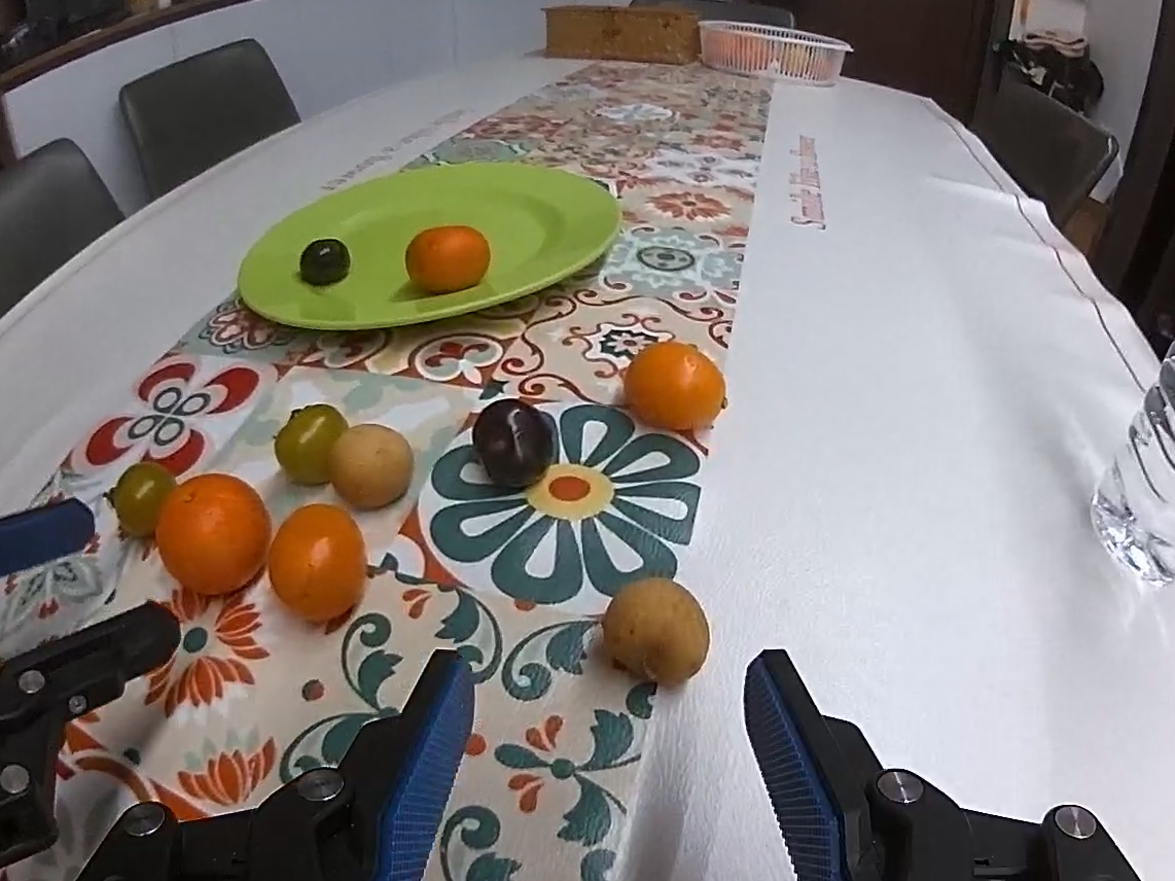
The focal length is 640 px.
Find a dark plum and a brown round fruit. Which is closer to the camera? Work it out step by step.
Dark plum: at (513, 445), depth ≈ 20.0 cm
Brown round fruit: at (657, 631), depth ≈ 15.2 cm
Compare the depths: 15.2 < 20.0
Answer: brown round fruit
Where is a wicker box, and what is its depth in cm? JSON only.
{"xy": [621, 32], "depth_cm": 85.4}
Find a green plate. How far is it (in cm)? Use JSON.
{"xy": [519, 205], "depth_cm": 36.7}
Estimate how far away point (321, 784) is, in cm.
7.0
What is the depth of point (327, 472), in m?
0.20
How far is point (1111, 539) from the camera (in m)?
0.20
